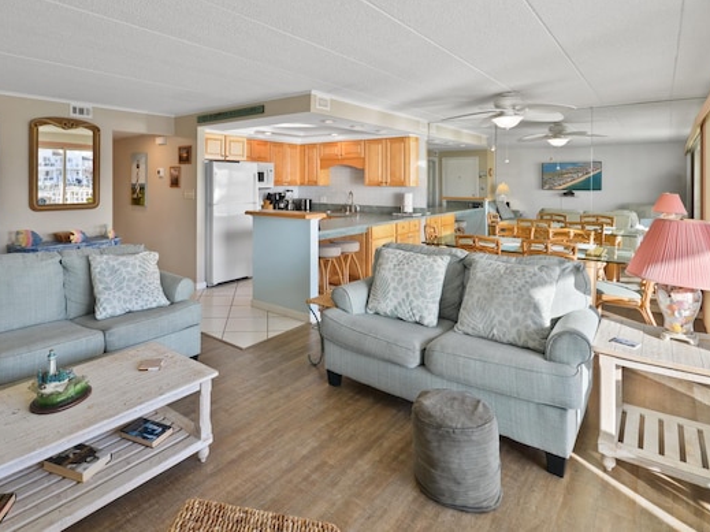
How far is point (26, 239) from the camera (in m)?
4.688
